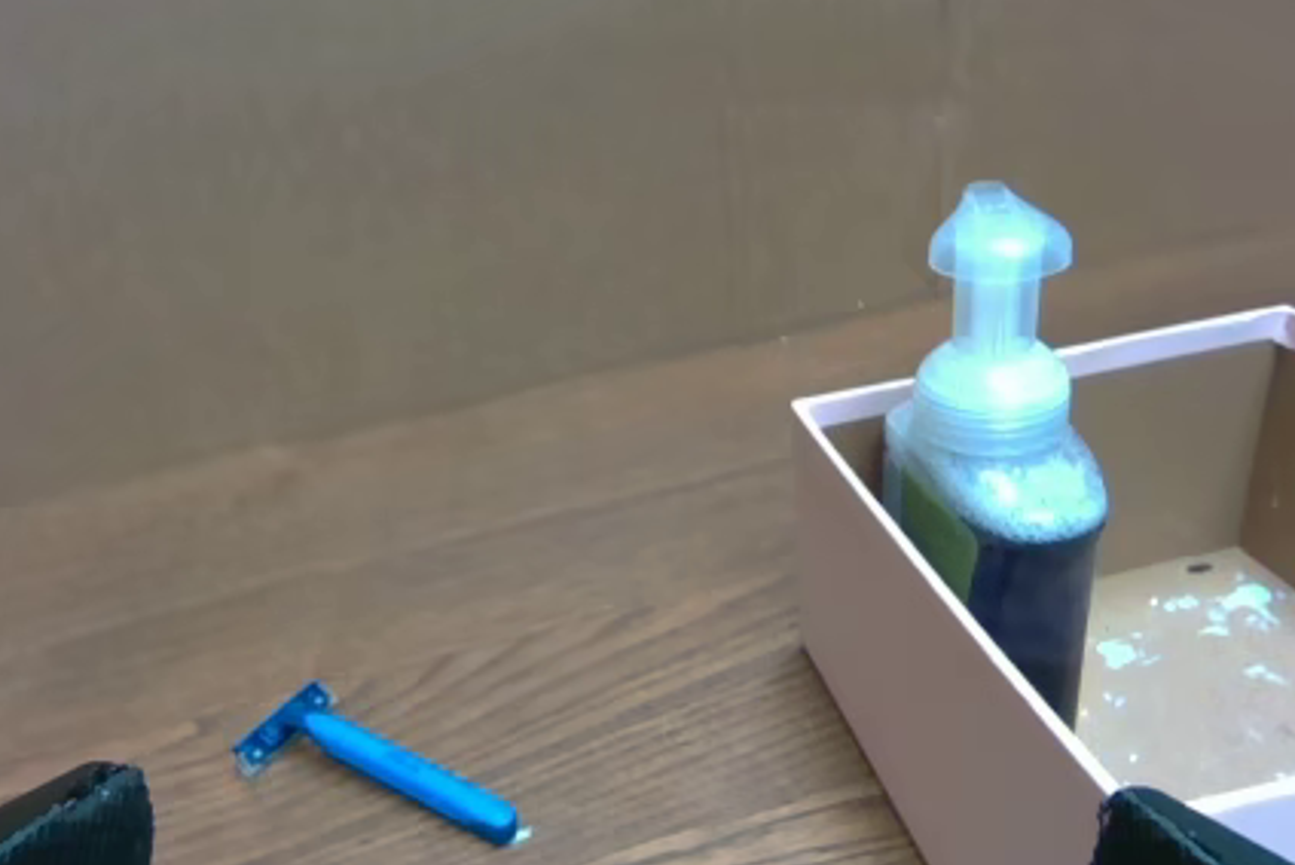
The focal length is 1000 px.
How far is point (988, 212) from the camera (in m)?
0.268
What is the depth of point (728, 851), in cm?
30.2
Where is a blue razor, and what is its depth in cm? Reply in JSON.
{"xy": [358, 747], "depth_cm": 33.9}
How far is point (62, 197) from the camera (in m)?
0.513
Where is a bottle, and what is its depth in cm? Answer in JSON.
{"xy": [997, 499], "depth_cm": 27.1}
